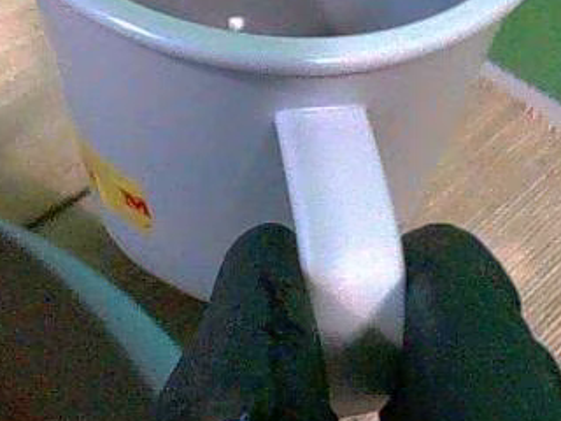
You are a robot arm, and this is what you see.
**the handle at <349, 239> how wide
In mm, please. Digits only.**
11

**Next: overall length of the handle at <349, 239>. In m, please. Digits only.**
0.038

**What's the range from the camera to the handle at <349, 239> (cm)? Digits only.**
8.0

